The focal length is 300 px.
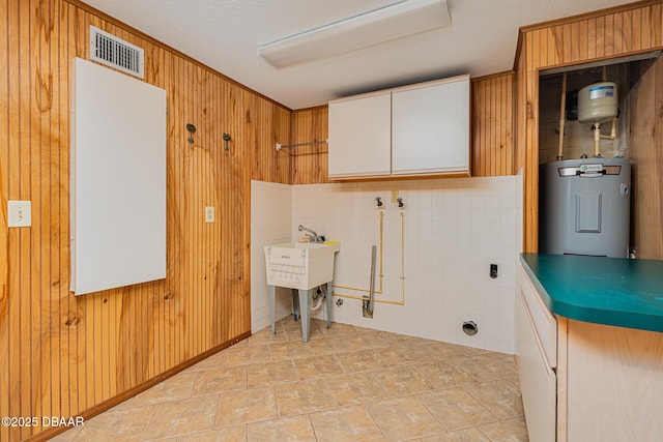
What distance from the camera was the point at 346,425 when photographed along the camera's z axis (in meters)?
1.68

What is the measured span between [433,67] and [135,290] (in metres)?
2.80

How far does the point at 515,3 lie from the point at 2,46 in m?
2.65

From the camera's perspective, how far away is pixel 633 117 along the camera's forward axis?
207 centimetres

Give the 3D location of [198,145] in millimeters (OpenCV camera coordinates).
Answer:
(-1061, -602, 2375)

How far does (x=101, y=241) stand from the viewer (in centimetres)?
170

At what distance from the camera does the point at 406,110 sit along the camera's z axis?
2.63 metres

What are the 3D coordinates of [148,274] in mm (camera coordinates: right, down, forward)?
(-1191, 351, 1941)

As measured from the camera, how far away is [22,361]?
1461mm

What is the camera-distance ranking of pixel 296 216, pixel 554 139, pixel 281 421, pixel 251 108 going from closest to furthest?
pixel 281 421, pixel 554 139, pixel 251 108, pixel 296 216

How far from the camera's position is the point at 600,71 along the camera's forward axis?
2283 millimetres

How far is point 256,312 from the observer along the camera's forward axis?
2.99 meters

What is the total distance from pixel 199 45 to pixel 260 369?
7.97ft

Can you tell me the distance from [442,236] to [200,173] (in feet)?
7.27

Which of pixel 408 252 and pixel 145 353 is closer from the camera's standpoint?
pixel 145 353

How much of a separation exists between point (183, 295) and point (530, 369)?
2.22 metres

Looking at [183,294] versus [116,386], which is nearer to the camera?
[116,386]

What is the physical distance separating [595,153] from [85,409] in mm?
3647

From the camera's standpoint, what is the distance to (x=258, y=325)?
3.01 metres

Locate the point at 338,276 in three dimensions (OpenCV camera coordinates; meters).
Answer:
(0.07, 0.62, 3.31)

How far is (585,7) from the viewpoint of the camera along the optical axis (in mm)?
1735

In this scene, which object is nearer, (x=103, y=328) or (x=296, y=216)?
(x=103, y=328)

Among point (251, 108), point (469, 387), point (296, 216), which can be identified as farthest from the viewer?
point (296, 216)
